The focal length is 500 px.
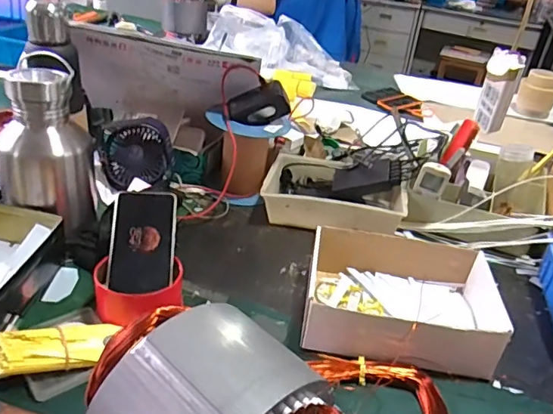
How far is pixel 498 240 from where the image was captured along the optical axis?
0.822 meters

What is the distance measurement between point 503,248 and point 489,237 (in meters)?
0.043

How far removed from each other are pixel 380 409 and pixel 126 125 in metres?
0.619

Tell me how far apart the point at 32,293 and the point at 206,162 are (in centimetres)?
42.9

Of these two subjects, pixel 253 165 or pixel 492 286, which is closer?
pixel 492 286

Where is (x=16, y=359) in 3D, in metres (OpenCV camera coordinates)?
(-0.267, 0.157, 0.521)

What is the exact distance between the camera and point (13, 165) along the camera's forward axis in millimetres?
688

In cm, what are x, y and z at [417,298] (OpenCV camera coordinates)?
(20.4, 13.3, 71.2)

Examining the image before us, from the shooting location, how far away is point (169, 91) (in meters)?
0.944

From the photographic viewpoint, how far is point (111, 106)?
0.998 metres

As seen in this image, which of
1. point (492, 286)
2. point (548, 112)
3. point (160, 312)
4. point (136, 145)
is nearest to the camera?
point (160, 312)

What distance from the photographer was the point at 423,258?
72.2cm

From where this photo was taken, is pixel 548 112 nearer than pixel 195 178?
No

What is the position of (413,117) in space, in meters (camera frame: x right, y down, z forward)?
(0.393, -0.257, 1.405)

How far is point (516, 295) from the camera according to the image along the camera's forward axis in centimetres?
75.1

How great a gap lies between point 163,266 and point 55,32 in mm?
424

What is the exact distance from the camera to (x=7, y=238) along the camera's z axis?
73.5 centimetres

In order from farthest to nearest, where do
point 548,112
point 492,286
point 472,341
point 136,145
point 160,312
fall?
point 548,112 → point 136,145 → point 492,286 → point 472,341 → point 160,312

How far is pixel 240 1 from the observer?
198.4 centimetres

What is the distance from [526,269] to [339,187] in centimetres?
34.1

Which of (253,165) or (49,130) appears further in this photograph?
(253,165)

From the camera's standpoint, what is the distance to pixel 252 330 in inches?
14.32

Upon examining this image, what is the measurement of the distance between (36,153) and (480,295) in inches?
25.13
